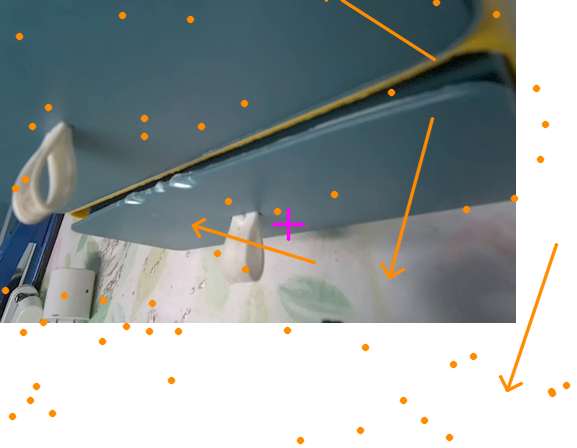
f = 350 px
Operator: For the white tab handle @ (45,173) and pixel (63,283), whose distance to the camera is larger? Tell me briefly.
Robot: Pixel (63,283) is farther.
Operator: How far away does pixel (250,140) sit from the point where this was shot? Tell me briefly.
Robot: Maybe 92 millimeters.
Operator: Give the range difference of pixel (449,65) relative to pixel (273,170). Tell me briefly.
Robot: -36 millimeters, approximately.
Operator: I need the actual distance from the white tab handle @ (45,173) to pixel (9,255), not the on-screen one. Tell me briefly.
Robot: It's about 374 millimeters.
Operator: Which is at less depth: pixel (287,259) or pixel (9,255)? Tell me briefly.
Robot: Pixel (287,259) is nearer.
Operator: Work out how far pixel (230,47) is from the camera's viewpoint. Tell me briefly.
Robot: Estimated at 59 millimeters.
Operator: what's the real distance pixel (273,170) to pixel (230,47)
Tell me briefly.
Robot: Straight line: 49 millimeters.
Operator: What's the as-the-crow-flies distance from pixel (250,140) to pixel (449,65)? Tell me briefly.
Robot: Best guess: 46 millimeters.
